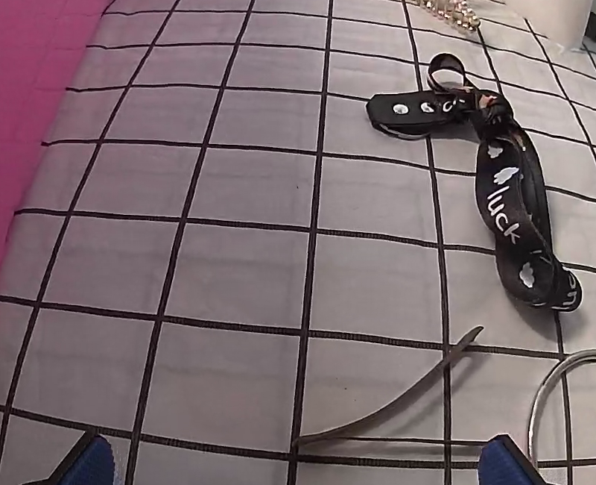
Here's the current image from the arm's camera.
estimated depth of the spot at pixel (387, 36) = 24.3 cm
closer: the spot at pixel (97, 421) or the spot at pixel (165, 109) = The spot at pixel (97, 421)
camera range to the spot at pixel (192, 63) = 21.9 cm
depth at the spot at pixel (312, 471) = 11.9 cm
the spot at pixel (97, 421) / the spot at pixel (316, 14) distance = 24.2 cm
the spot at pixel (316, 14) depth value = 25.2 cm
